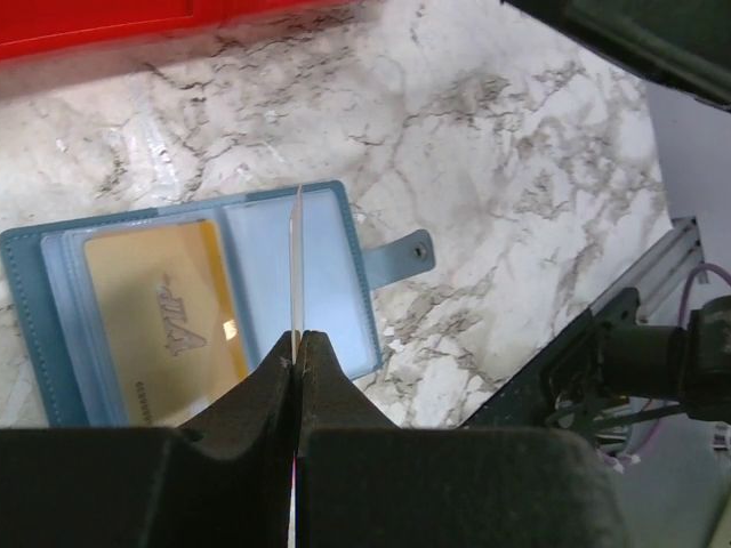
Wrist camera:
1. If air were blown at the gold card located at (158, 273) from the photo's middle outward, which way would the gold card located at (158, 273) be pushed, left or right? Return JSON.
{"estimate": "left"}
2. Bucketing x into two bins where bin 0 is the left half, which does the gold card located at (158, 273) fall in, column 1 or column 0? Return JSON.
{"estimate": "column 0"}
